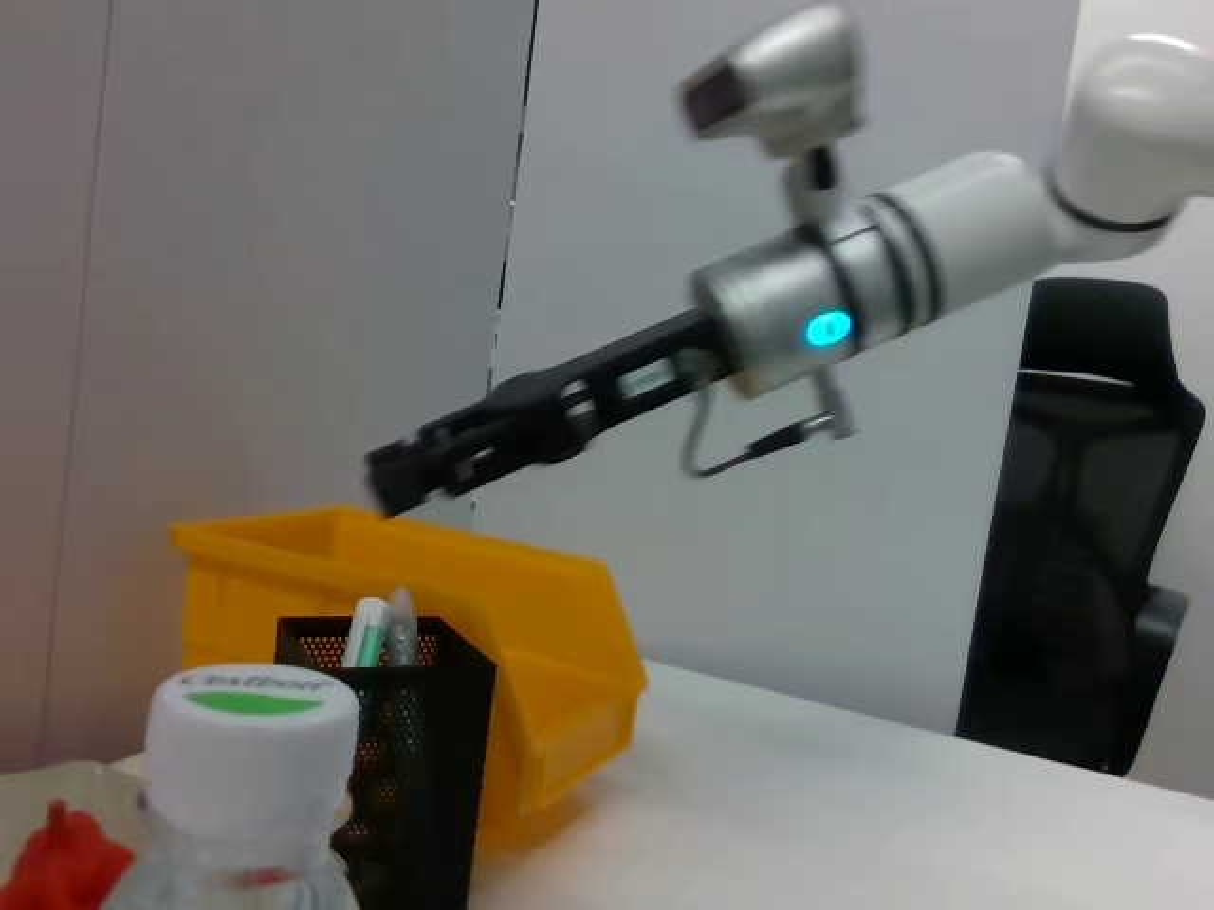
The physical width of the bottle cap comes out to 3.0 centimeters.
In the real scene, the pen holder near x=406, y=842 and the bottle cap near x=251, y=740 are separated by 29.6 centimeters, point to point.
